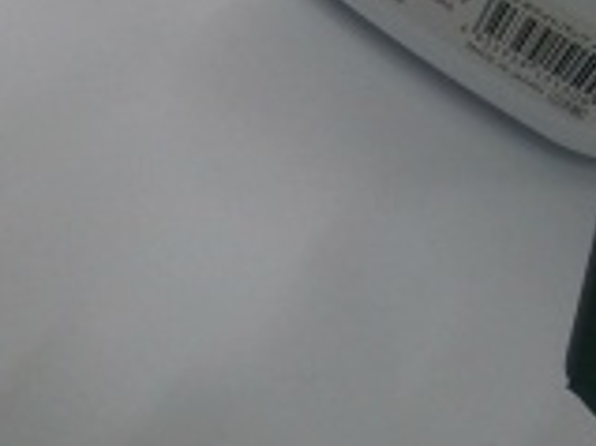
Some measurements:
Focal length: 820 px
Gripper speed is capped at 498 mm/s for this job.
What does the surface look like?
It is a plain, pale grey or white surface.
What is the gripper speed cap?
The gripper speed is capped at 498 mm/s.
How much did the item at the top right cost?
I can't tell its price from the photo.
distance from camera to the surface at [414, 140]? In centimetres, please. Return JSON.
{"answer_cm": 17.5}
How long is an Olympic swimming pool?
50 metres
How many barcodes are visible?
There is one barcode visible.
